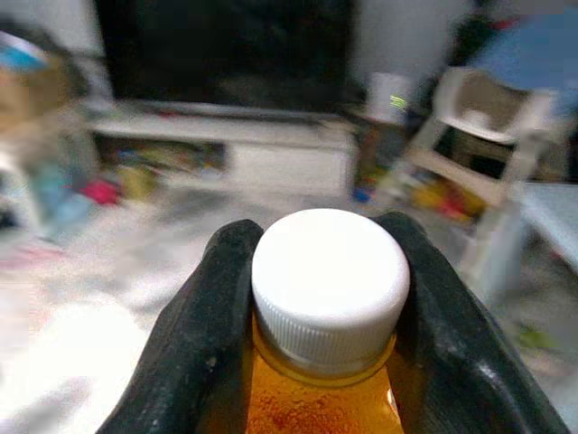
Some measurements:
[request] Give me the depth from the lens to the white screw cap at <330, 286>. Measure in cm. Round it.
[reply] about 6 centimeters
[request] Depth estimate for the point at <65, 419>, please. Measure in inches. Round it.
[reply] about 33 inches
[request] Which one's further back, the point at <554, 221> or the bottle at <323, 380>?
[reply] the point at <554, 221>
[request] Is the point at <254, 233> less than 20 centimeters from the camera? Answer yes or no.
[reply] yes
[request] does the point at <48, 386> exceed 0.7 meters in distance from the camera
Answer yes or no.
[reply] yes
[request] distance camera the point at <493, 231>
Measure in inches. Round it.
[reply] about 40 inches
